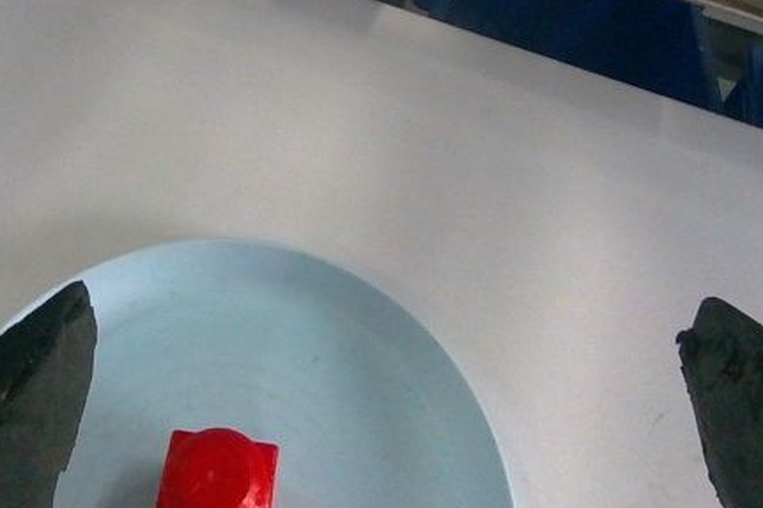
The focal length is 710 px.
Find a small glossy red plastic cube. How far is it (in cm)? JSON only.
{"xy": [218, 477], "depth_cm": 19.2}
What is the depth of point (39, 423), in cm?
8.2
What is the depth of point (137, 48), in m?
0.356
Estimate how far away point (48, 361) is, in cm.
8.2
